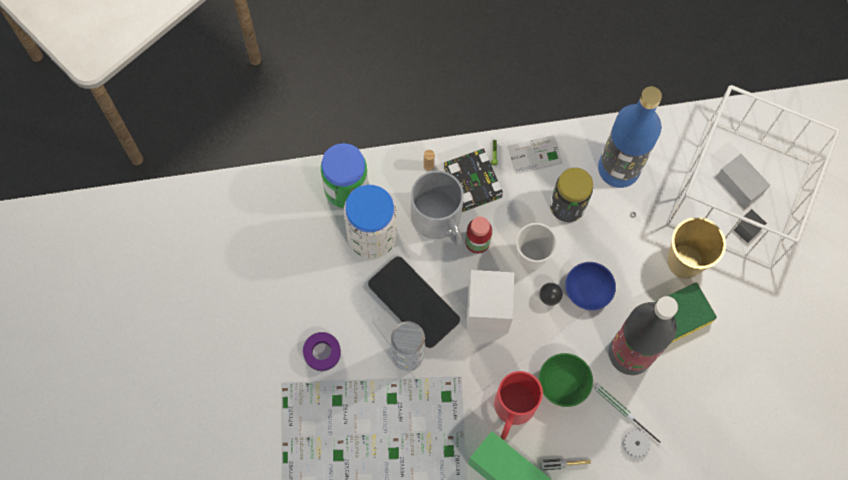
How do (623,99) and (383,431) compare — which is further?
(623,99)

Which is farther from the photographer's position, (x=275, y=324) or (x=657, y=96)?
(x=275, y=324)

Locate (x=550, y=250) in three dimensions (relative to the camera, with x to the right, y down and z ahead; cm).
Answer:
(21.2, 1.8, 206.9)

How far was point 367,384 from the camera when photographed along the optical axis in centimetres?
203.9

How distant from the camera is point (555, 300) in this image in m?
2.06

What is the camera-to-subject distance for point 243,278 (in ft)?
6.87

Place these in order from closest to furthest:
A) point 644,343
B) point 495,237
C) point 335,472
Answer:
point 644,343 → point 335,472 → point 495,237

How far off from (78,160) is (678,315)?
61.98 inches

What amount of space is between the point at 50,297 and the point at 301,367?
0.44 meters

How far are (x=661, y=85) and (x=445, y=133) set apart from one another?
1.797ft

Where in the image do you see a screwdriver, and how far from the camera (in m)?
[560,463], 1.988 m

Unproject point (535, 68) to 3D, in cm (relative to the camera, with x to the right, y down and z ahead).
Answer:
(27.5, -42.3, 304.3)

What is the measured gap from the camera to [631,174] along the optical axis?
82.44 inches

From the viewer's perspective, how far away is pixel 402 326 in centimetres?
193.3

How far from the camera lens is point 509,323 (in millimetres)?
2007

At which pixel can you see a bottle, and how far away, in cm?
[631, 141], 197.1 cm

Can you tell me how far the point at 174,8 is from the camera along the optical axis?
2.57m

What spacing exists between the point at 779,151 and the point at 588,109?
2.888 feet

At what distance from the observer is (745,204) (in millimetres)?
2130
